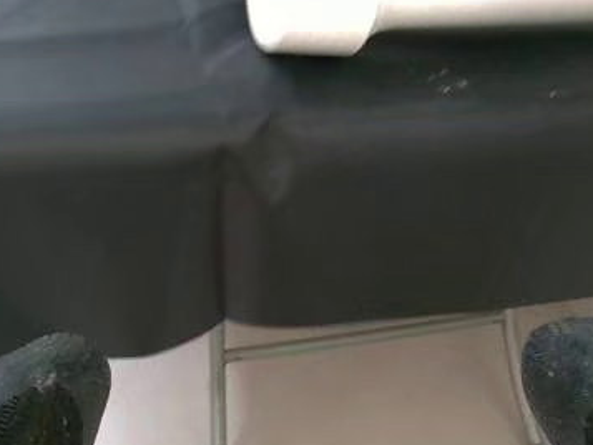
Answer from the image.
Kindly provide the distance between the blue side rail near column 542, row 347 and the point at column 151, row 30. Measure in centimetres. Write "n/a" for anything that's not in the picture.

n/a

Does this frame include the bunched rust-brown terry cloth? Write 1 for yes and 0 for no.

0

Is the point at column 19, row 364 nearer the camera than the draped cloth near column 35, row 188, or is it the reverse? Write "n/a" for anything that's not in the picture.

The point at column 19, row 364

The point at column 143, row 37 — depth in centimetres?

About 29.9 centimeters

